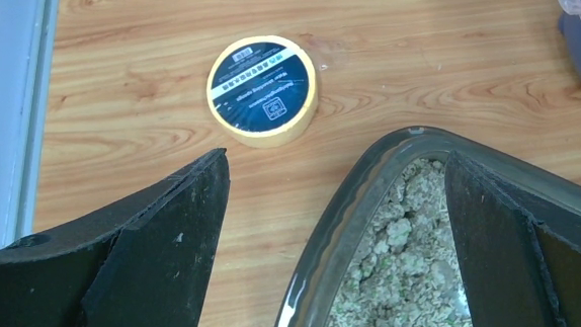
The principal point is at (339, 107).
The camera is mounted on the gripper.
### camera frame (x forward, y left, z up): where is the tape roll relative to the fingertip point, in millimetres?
(274, 74, 44)

